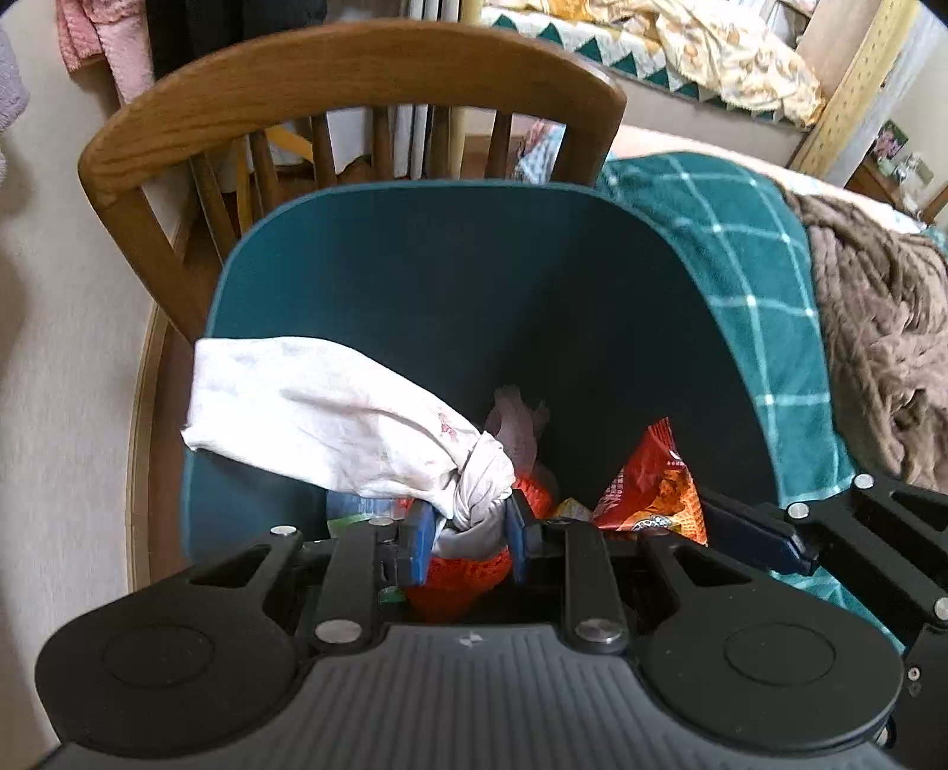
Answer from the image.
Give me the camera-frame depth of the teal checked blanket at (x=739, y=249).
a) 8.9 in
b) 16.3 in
b
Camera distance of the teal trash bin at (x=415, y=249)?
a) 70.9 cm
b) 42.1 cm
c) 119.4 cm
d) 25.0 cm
d
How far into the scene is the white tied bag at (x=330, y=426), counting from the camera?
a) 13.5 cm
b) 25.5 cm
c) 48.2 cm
a
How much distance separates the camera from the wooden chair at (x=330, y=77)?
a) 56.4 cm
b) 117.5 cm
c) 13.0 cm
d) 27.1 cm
d
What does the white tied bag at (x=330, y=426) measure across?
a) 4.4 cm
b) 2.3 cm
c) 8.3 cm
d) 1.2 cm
a
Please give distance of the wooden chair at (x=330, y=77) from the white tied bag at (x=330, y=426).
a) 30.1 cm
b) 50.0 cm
a
